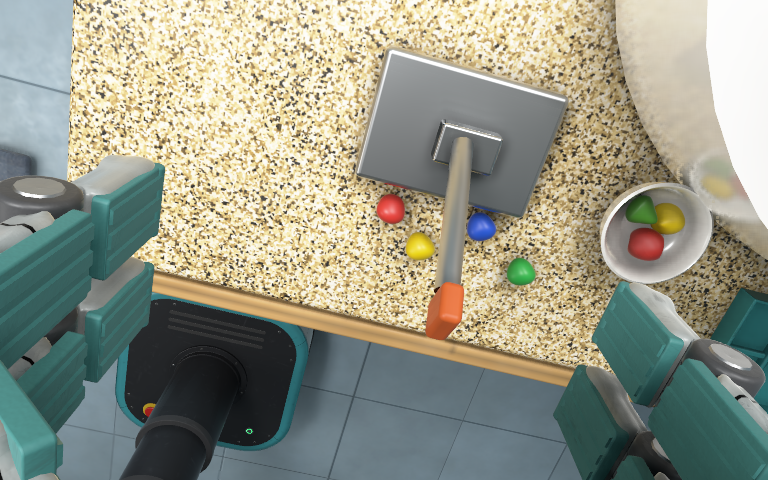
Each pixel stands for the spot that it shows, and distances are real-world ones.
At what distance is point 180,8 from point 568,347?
17.04 inches

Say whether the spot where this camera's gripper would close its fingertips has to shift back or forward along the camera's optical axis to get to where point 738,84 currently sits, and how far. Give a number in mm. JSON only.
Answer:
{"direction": "forward", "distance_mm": 133}

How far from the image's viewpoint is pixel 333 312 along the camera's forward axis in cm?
50.2

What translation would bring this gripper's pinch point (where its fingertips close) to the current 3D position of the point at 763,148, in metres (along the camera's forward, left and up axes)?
(0.145, -0.207, 0.066)

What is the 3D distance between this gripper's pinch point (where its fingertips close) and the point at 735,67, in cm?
24.7

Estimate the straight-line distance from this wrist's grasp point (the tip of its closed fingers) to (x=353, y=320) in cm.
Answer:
35.7

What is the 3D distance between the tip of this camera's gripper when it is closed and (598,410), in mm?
64

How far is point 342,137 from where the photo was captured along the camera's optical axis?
43.0 centimetres

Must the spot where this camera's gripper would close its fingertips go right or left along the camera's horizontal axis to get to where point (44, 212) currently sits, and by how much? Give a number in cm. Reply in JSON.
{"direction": "left", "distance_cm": 5.9}

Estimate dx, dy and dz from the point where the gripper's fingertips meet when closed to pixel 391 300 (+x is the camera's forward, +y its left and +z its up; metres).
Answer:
(0.340, -0.008, -0.038)

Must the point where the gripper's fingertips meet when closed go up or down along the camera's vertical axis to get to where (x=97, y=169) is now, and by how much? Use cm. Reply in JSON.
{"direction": "up", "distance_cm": 3.2}

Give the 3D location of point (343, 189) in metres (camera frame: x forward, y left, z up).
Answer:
(0.447, 0.033, 0.042)

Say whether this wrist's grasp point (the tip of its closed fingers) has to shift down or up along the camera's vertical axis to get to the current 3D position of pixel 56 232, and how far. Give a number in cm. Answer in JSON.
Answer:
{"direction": "up", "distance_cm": 1.8}

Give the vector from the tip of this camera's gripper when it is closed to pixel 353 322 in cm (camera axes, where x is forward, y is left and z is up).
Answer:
(35.0, 2.7, -5.9)

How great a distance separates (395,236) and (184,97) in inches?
7.90

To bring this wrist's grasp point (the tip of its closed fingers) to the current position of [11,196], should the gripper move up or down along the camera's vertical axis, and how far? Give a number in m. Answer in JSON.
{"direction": "up", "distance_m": 0.025}

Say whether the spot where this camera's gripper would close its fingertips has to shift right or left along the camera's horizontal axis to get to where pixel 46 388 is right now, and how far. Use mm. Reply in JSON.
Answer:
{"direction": "left", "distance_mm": 61}

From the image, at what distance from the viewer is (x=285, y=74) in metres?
0.411

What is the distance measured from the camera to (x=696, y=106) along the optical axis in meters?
0.310

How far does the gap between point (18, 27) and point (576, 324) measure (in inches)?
54.26
